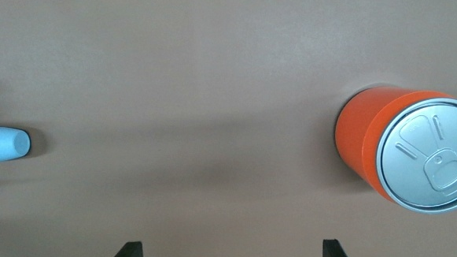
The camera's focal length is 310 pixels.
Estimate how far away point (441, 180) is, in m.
0.428
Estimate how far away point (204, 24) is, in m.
0.581
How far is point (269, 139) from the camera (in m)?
0.621
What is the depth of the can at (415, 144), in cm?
43.0
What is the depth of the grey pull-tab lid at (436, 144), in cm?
44.6
